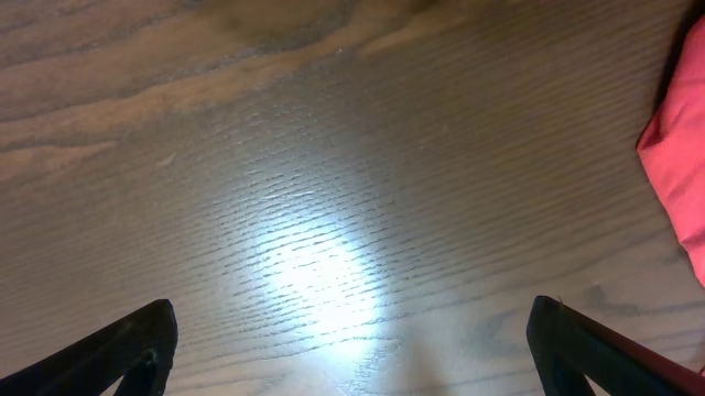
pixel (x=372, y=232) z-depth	21 centimeters.
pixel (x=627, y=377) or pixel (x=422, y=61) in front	Pixel (x=627, y=377).
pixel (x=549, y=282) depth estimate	23 centimeters.
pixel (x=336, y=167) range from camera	20 centimeters.
